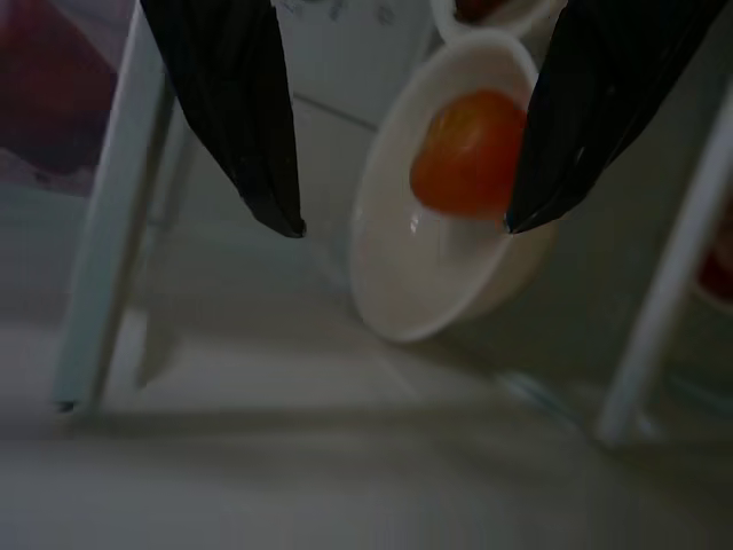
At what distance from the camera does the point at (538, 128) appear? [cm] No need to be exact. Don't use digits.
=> Nine centimetres
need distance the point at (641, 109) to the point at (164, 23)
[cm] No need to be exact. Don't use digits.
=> Seven centimetres
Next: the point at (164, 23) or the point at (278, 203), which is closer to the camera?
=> The point at (164, 23)
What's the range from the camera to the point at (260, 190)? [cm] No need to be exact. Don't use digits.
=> Nine centimetres
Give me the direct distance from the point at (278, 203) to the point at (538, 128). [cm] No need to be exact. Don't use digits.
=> Five centimetres
